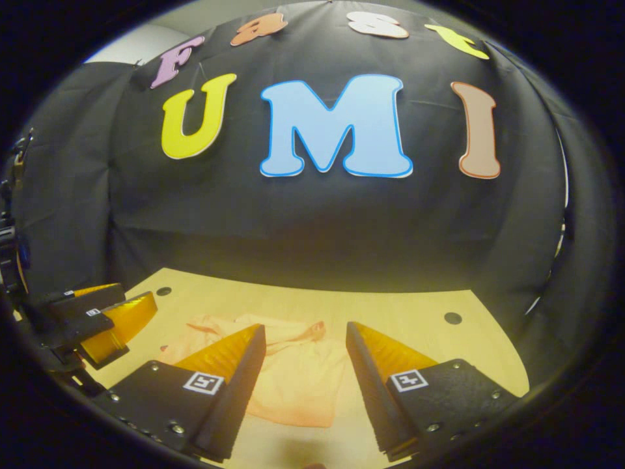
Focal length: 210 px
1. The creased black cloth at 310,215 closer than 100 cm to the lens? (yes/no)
Yes
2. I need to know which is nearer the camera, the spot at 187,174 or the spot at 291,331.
The spot at 291,331
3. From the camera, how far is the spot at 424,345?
33.5 cm
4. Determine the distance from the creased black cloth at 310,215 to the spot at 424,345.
42.8 cm
